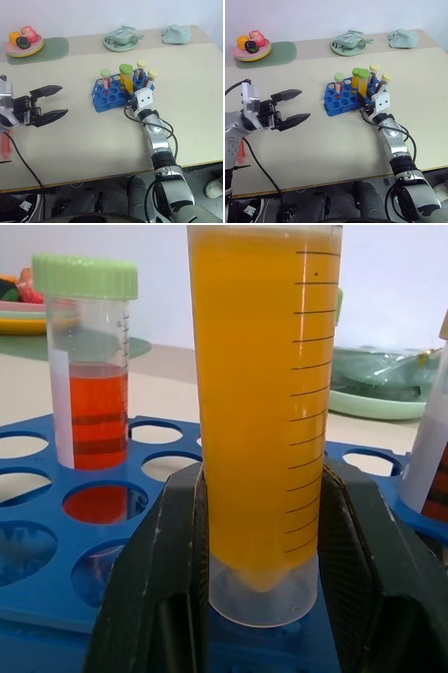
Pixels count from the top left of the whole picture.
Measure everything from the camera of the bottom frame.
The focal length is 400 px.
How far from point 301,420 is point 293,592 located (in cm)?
4.1

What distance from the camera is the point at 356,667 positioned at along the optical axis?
0.065 metres

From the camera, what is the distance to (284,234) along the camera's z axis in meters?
0.065

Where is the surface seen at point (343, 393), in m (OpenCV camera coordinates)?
(0.127, -0.060, 0.428)

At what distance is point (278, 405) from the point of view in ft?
0.239

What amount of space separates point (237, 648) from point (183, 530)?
4.4 cm

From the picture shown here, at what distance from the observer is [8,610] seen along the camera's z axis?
0.090 metres

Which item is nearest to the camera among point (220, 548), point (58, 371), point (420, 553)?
point (420, 553)

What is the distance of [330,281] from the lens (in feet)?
0.234

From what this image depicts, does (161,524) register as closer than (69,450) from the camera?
Yes

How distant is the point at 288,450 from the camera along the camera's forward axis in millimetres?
76

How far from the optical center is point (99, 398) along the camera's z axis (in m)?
0.154

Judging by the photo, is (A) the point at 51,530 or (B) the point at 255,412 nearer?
(B) the point at 255,412

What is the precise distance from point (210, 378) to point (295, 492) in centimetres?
2.8

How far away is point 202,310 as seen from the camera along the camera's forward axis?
74mm

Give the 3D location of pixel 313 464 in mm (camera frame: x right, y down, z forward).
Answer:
(18, 3, 81)
